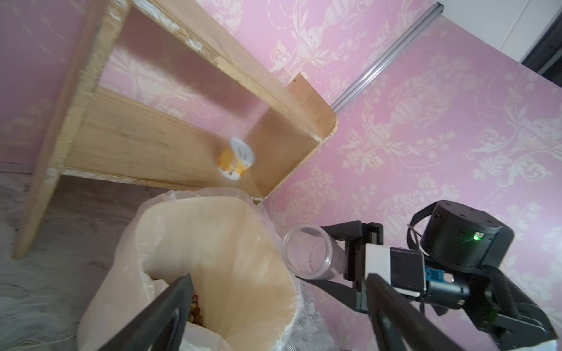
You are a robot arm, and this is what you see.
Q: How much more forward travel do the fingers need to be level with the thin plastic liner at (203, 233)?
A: ~208 millimeters
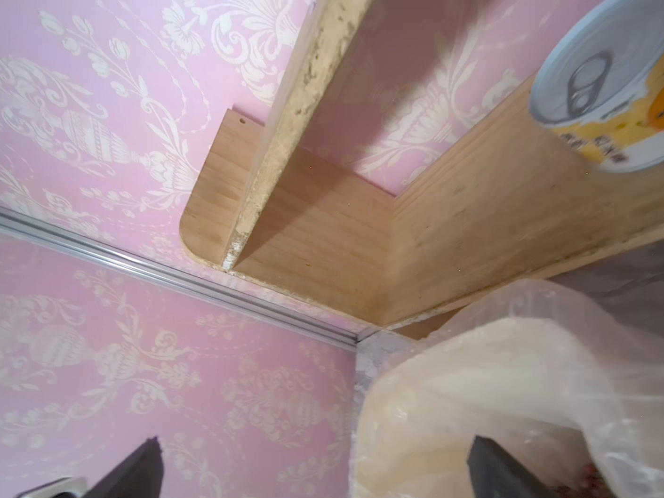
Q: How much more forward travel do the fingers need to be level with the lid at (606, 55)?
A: ~150 millimeters
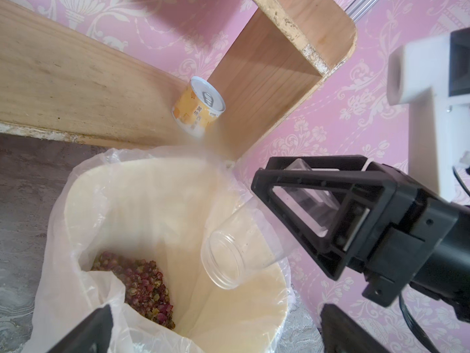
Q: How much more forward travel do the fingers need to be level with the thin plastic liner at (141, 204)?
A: ~177 millimeters
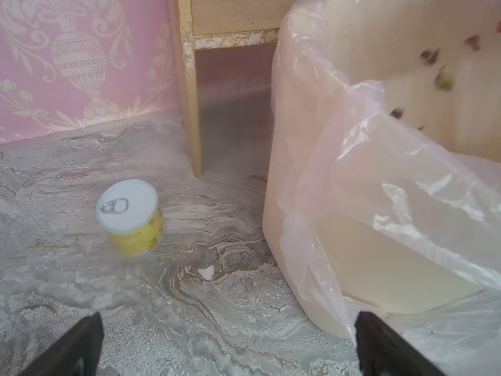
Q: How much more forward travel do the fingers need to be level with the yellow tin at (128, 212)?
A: ~209 millimeters
